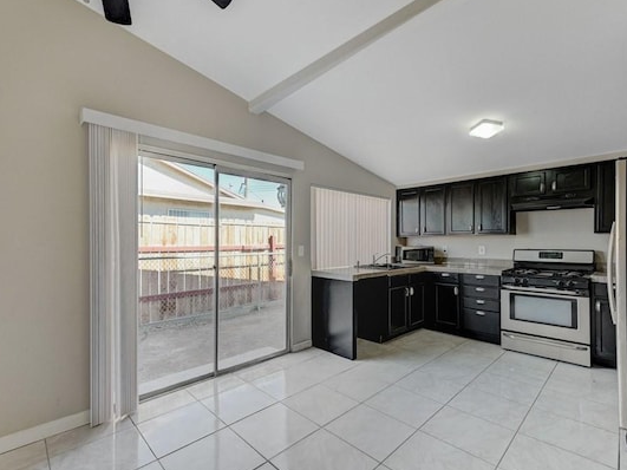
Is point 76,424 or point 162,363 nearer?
point 76,424

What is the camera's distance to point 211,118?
2950 mm

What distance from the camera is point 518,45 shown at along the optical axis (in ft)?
7.23

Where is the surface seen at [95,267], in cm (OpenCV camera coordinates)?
(-157, 23, 222)

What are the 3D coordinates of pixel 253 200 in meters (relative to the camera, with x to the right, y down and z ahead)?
(-0.65, -0.37, 3.37)

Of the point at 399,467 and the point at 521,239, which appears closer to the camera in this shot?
the point at 399,467

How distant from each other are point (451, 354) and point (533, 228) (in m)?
2.04

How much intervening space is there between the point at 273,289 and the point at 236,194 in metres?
1.15

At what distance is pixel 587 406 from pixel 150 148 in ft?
13.1

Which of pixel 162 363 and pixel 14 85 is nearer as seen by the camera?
pixel 14 85

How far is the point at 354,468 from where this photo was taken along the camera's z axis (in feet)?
5.95

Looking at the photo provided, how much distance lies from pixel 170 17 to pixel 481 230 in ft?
13.7

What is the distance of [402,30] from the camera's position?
2.15 metres

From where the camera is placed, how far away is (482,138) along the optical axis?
11.5ft

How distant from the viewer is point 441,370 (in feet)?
10.4

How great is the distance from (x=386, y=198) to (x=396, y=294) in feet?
5.50

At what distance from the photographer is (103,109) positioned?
2.32 m

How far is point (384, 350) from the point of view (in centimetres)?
373

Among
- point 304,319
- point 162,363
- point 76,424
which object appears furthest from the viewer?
point 304,319

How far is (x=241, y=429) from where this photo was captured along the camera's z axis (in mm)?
2159

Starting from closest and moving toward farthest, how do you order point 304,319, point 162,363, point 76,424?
point 76,424, point 162,363, point 304,319

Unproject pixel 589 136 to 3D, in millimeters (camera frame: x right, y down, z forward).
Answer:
(2719, -972, 3266)

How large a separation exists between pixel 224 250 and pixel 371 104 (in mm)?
2004
